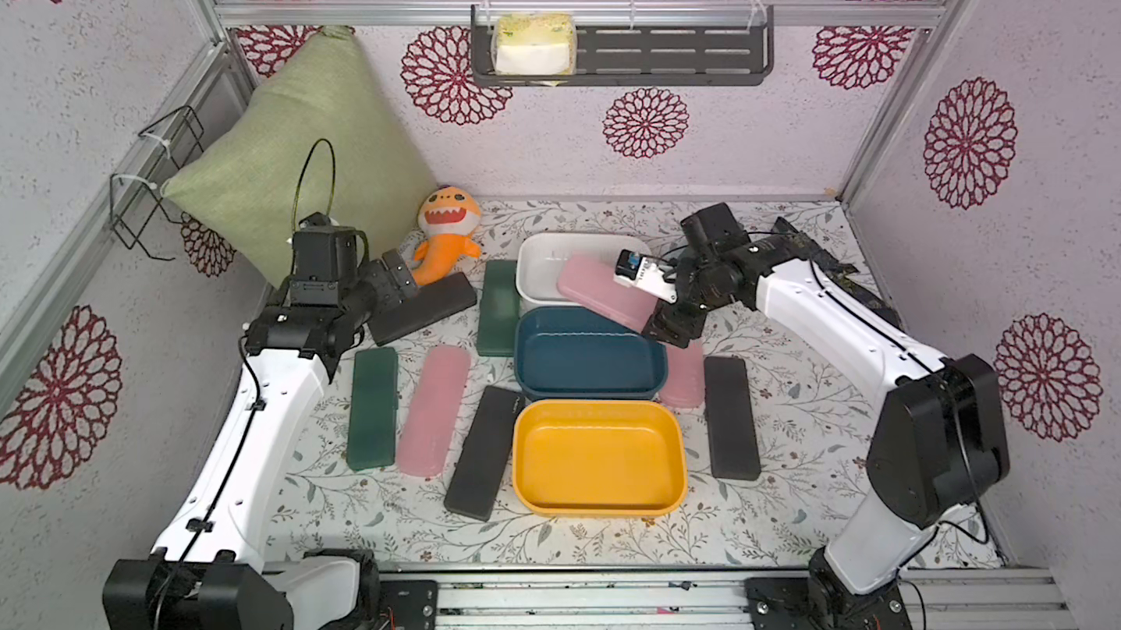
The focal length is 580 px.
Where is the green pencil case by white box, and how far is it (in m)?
(500, 306), 1.055 m
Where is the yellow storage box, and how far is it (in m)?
(628, 455), 0.878 m
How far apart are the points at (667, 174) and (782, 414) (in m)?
0.546
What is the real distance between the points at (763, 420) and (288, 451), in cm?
72.2
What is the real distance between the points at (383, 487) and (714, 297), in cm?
55.5
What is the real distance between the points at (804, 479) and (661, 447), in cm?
21.4
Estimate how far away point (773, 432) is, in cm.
91.7
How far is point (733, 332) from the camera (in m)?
1.034
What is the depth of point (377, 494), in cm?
85.3
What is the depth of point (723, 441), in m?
0.880
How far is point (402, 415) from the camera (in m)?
0.934
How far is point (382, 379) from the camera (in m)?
0.948
